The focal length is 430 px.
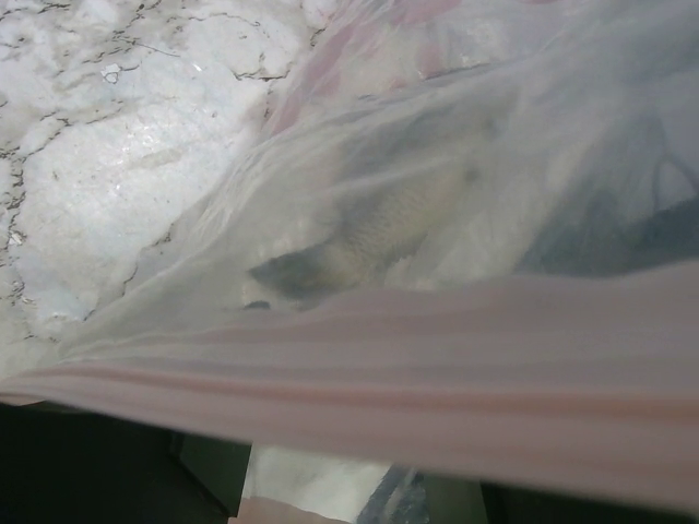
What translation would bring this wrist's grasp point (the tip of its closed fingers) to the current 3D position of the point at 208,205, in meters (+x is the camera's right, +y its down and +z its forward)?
(-0.052, -0.044, 0.023)

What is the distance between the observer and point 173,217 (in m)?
0.163

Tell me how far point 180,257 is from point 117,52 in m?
0.078

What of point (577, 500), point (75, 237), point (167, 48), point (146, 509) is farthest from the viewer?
point (167, 48)

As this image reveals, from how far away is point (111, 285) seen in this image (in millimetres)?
147

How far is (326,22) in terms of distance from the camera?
0.220m

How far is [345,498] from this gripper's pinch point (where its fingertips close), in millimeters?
105

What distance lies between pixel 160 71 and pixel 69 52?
0.097 feet

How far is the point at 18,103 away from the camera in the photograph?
0.135m

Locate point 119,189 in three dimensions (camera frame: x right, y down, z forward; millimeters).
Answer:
(-83, -28, 151)

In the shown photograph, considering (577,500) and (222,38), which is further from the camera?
(222,38)

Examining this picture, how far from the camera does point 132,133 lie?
15.6 centimetres

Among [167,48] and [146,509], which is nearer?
[146,509]

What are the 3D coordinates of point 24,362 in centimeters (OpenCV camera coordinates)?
(-10.1, 2.9, 13.0)

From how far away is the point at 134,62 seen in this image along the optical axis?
15.8 centimetres

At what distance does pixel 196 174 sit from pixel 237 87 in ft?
0.148

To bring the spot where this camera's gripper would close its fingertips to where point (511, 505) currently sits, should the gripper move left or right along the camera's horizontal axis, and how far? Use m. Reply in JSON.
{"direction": "right", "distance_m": 0.027}

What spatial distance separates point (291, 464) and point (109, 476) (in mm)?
142

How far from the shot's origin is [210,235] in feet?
0.564

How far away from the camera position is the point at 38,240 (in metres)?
0.135

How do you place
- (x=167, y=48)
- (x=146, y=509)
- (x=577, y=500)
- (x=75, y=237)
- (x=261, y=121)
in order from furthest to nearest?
(x=261, y=121) > (x=167, y=48) > (x=75, y=237) > (x=146, y=509) > (x=577, y=500)

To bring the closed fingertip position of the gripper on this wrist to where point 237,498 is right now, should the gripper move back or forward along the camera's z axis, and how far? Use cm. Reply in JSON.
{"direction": "back", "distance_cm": 4.5}

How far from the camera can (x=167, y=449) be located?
0.214 feet

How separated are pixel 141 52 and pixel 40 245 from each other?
0.264 feet

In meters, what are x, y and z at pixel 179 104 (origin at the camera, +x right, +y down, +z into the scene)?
(-0.068, -0.064, 0.168)

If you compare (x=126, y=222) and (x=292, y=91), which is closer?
(x=126, y=222)

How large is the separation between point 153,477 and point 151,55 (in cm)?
15.8
